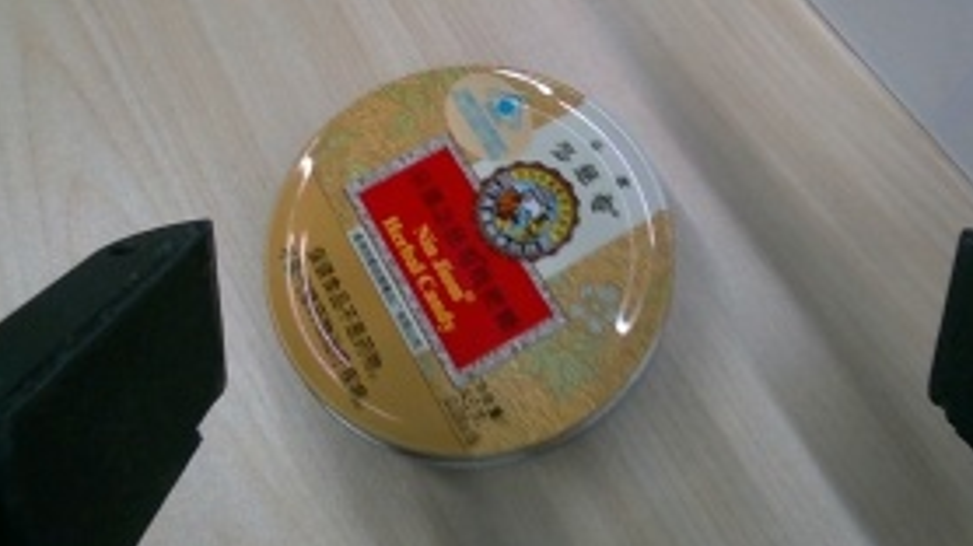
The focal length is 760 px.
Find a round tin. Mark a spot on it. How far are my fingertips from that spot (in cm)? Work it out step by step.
Where the fingertips would meet: at (559, 236), depth ≈ 11.2 cm
Round tin: at (470, 246), depth ≈ 13.0 cm
Ahead = object depth − fingertip depth = 13.0 − 11.2 = 1.8 cm
Right of the fingertips ≈ -1.4 cm
Down from the fingertips ≈ 0.3 cm
Total distance = √(ahead² + right² + down²) = √(1.8² + (-1.4)² + 0.3²) = 2.3 cm
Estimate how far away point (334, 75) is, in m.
0.17
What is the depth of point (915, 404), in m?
0.14
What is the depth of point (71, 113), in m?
0.17
